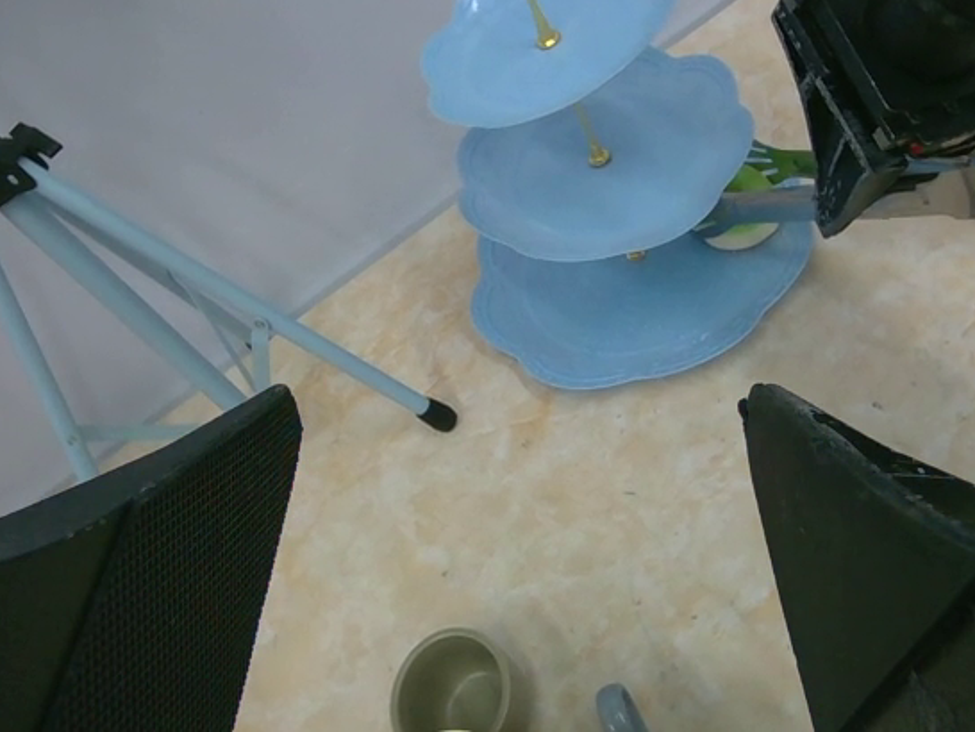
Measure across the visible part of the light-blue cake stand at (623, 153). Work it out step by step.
True size: about 19.0 cm
Edges: (477, 230), (738, 94)
Size in the image = sqrt((738 - 477)^2 + (230 - 94)^2) = 294 px
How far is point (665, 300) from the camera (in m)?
0.556
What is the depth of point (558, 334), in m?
0.567
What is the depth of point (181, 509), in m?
0.097
